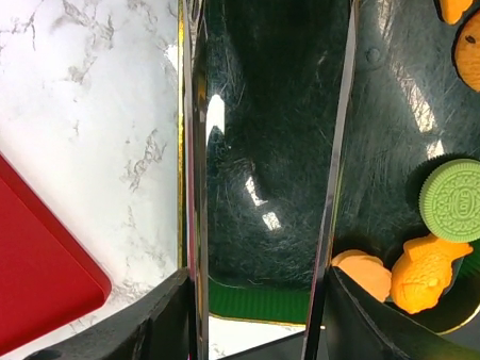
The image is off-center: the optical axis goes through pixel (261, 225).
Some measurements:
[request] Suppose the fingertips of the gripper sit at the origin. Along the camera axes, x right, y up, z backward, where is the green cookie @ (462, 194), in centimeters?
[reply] (10.9, 3.5, -7.2)
